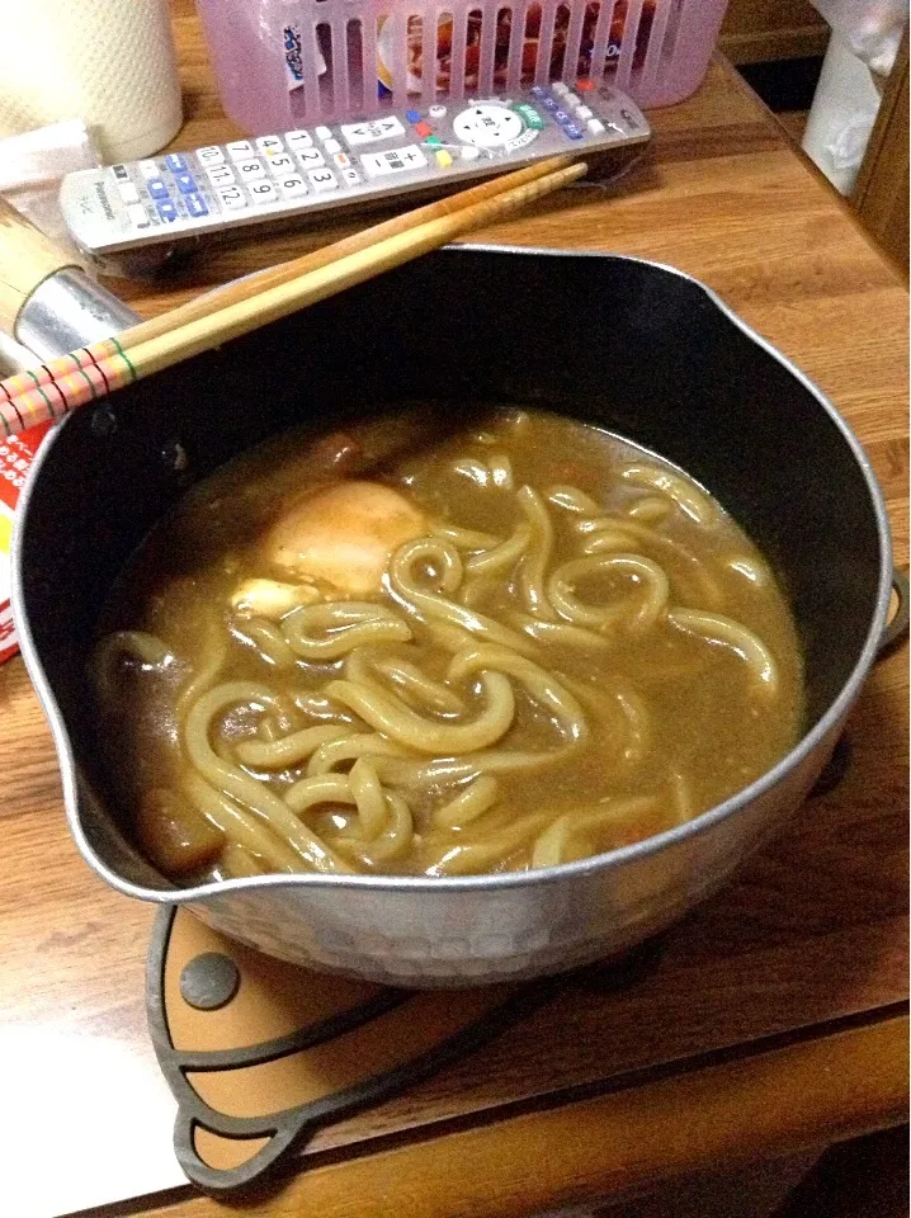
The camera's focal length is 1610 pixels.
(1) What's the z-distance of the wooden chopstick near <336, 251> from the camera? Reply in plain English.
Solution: The wooden chopstick near <336, 251> has a depth from the camera of 16.4in.
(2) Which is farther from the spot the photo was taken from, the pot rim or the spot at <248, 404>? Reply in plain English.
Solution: Of the pot rim and the spot at <248, 404>, the one farther from the camera is the spot at <248, 404>.
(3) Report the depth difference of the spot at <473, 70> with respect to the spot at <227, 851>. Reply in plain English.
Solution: Relative to the spot at <227, 851>, the spot at <473, 70> is further back by 7.5in.
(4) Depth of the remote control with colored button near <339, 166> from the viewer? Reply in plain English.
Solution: The camera is separated from the remote control with colored button near <339, 166> by 21.0in.
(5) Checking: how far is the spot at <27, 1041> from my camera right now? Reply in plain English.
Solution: Seen from the camera, the spot at <27, 1041> lies at a depth of 14.6in.
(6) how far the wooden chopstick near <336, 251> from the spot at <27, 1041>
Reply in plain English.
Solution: The actual distance between the wooden chopstick near <336, 251> and the spot at <27, 1041> is close to 8.2in.
